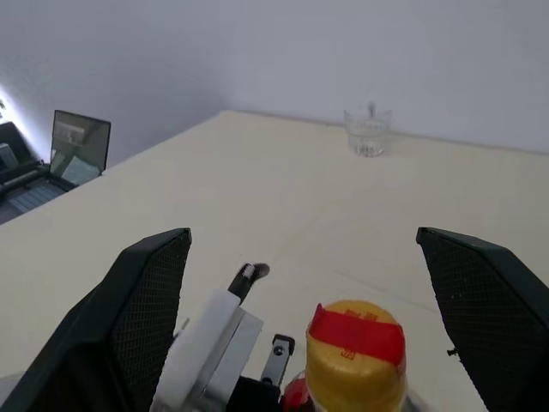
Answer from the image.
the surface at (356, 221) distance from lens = 46.2 centimeters
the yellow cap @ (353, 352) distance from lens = 9.8 centimeters
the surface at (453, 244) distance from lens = 8.5 centimeters
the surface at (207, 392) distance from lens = 11.3 centimeters
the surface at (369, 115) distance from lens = 60.6 centimeters
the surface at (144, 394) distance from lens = 6.9 centimeters
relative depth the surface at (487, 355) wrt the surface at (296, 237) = -37.9 centimeters
